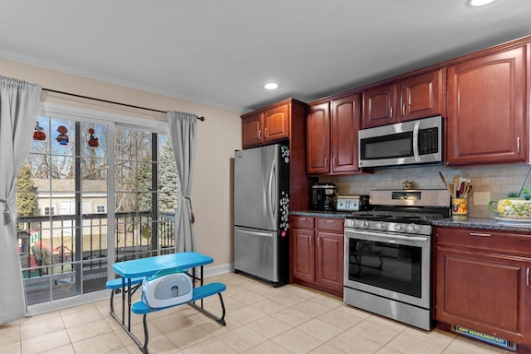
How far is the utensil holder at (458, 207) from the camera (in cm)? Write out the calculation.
Endpoints: (459, 198), (459, 217)
Actual size ≈ 18.2 cm
Size in the image = 217 - 198 = 19 px
Focal length ≈ 280 px
Depth = focal length · actual size / size in the image = 280 · 18.2 / 19 = 268.2 cm
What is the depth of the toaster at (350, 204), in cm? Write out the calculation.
Endpoints: (336, 204), (369, 203)
Actual size ≈ 40.1 cm
Size in the image = √((369 - 336)² + (204 - 203)²) = 33 px
Depth = focal length · actual size / size in the image = 280 · 40.1 / 33 = 340.2 cm
